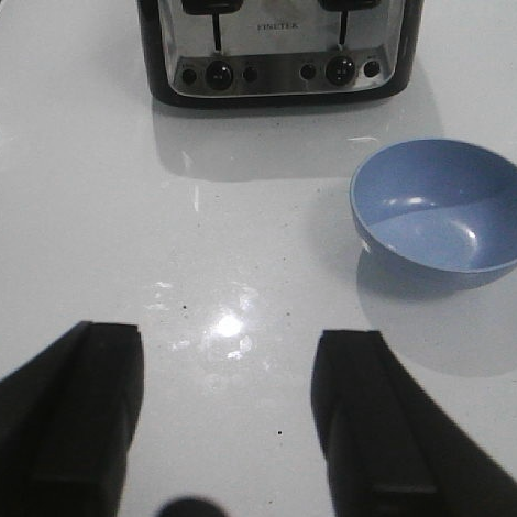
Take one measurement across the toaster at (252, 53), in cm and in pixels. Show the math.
Real size ≈ 25.5 cm
Edge pixels: (144, 53), (414, 53)
Size in the image = 414 − 144 = 270 px
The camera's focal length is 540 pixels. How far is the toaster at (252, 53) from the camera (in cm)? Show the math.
Distance from the camera = focal length × real size / size in the image = 540 × 25.5 / 270 = 51.0 cm
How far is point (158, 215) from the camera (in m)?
0.475
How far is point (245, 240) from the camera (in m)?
0.451
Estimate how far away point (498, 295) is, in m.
0.403
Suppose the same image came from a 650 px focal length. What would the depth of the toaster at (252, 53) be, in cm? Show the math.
Distance from the camera = focal length × real size / size in the image = 650 × 25.5 / 270 = 61.4 cm
